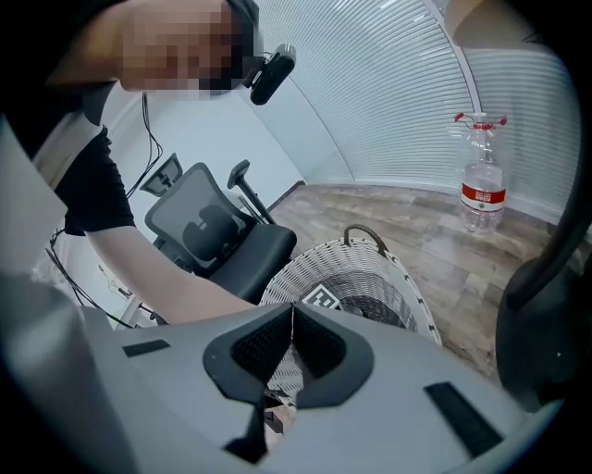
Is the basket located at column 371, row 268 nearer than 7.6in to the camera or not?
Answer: Nope
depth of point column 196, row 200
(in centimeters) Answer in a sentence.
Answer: The z-distance from the camera to point column 196, row 200 is 73.8cm.
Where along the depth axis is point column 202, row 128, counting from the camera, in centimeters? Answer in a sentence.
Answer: Looking through the camera, point column 202, row 128 is about 162.8cm away.
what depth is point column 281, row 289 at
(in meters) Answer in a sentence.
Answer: Point column 281, row 289 has a depth from the camera of 0.452m.
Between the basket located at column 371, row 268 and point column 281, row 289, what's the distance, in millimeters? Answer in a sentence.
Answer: The real-world distance between the basket located at column 371, row 268 and point column 281, row 289 is approximately 295mm.
